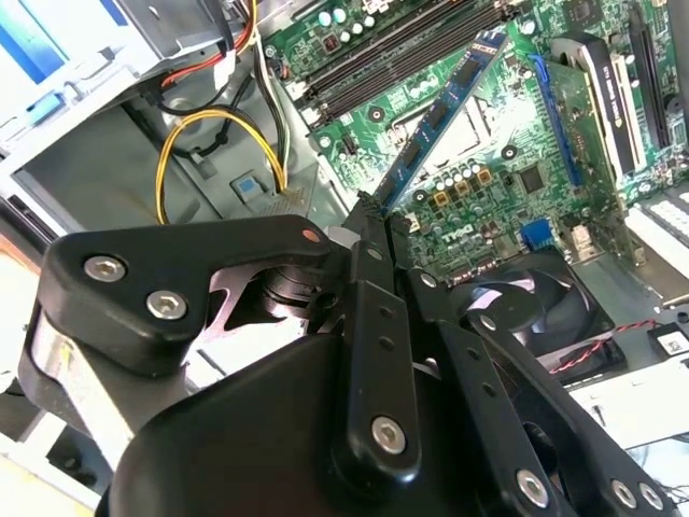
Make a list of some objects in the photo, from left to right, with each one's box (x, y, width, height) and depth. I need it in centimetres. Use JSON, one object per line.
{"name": "red cable", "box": [161, 24, 91, 63], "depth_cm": 26.4}
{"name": "green motherboard", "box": [267, 0, 420, 282], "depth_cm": 32.0}
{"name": "black cooling fan", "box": [451, 250, 163, 107], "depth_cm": 28.2}

